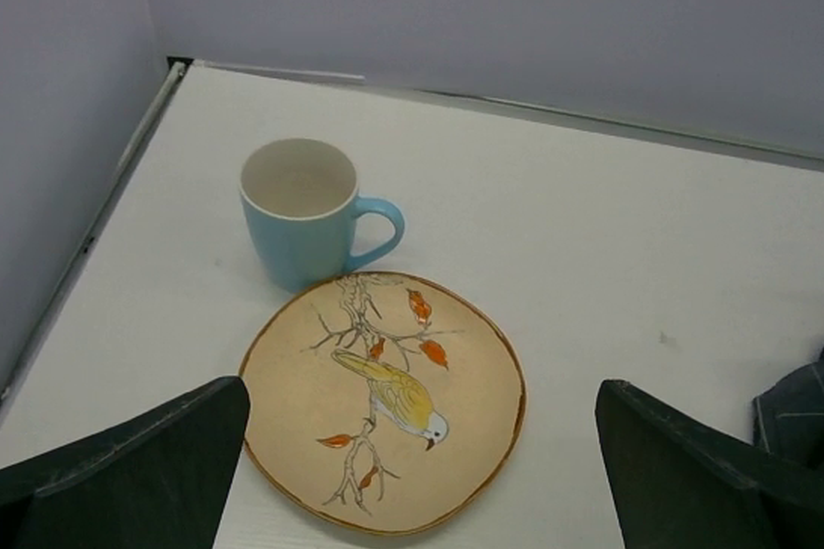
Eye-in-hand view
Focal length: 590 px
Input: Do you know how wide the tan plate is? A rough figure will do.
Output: Around 19 centimetres across.
